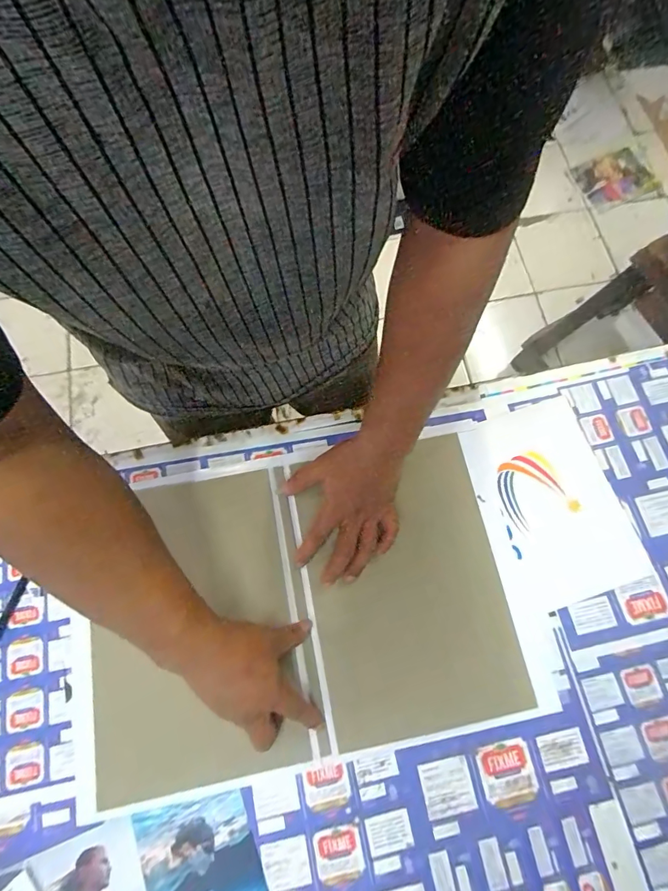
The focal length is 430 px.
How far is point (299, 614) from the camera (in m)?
0.463
